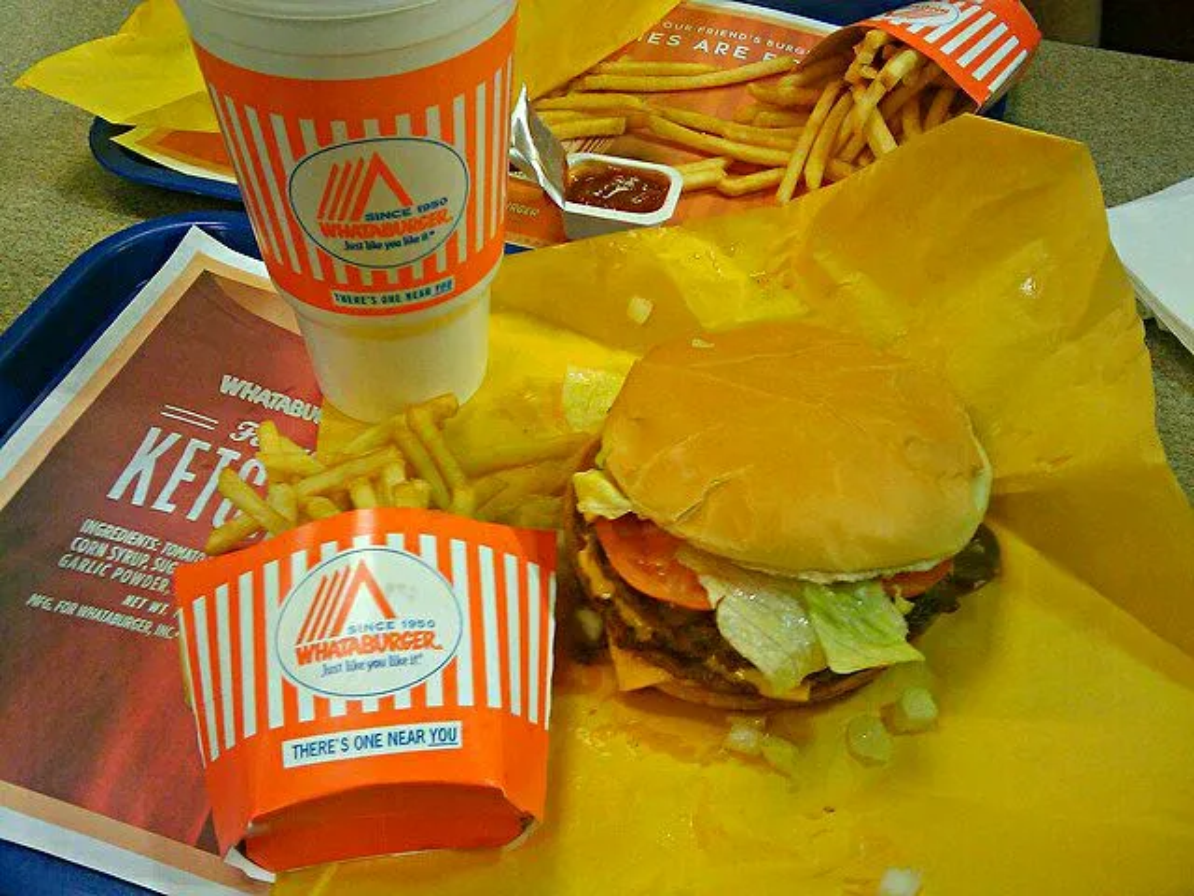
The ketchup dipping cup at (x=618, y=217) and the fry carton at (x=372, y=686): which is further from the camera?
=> The ketchup dipping cup
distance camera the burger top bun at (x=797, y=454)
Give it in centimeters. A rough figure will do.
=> About 50 cm
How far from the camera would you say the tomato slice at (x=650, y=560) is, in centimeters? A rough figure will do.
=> About 51 cm
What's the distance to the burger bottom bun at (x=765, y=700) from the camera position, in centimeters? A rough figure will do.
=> About 51 cm
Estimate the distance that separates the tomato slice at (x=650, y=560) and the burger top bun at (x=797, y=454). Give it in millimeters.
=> About 57 mm
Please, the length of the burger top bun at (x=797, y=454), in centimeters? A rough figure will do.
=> About 12 cm
